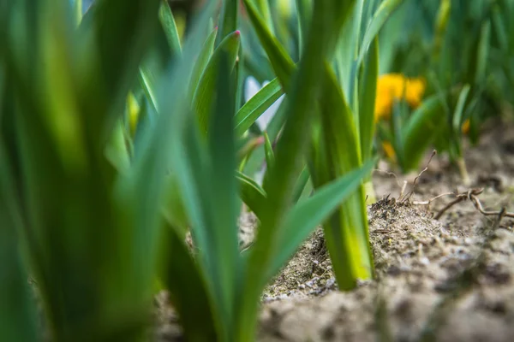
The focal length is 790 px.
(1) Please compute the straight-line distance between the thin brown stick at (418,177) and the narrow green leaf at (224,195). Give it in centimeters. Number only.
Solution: 24.6
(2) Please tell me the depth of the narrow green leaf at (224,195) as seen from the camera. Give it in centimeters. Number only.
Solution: 36.2
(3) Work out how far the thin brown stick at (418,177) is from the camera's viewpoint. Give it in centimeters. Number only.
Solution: 57.0
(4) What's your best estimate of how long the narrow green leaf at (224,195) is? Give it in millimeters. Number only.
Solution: 130
